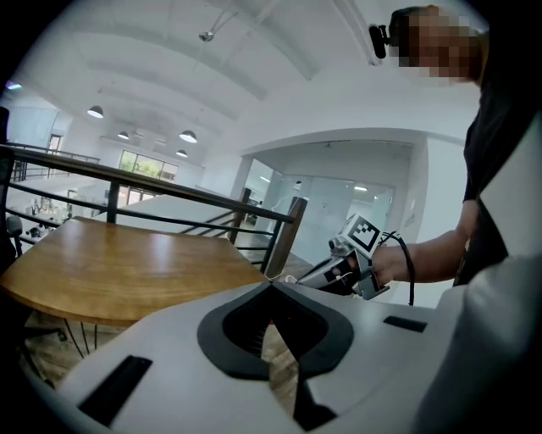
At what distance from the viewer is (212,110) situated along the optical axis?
121.13 inches

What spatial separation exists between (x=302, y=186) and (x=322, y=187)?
646 mm

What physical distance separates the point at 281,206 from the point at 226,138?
299.4 centimetres

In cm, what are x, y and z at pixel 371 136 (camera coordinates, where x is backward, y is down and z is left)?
(-100.1, -88.3, -106.5)

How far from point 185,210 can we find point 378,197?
382.8cm

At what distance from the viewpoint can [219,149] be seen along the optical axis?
4018 mm

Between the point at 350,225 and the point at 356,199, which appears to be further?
the point at 356,199

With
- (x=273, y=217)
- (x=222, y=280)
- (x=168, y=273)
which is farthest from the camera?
(x=273, y=217)

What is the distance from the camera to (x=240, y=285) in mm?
483

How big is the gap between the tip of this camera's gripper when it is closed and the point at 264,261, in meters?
1.398

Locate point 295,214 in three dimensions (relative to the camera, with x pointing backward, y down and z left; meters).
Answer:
(-1.516, -0.058, -0.309)

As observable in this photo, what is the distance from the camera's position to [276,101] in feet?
7.039

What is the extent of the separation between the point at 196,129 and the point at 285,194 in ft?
14.346

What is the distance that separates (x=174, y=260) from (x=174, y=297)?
21.3 centimetres

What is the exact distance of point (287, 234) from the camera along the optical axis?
155.1 centimetres

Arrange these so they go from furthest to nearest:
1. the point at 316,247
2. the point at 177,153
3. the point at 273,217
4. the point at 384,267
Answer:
the point at 177,153, the point at 316,247, the point at 273,217, the point at 384,267

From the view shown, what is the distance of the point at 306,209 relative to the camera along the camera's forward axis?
11.692ft

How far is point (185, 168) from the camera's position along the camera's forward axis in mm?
5362

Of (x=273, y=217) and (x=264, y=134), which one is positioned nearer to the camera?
(x=273, y=217)

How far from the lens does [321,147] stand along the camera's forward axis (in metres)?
2.783

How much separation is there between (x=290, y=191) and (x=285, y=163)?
943 mm

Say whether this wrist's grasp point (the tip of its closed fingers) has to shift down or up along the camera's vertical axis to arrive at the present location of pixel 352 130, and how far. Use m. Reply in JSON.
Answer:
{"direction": "up", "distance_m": 1.017}

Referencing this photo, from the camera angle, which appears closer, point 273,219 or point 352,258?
point 352,258

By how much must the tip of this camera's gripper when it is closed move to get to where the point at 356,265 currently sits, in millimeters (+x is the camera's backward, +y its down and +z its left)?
(-89, 29, -146)

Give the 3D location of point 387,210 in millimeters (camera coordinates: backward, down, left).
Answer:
(-2140, -191, -2457)

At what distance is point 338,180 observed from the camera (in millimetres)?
3028

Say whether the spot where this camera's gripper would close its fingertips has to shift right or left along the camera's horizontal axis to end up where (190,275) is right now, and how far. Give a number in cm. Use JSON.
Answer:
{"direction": "left", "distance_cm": 30.8}
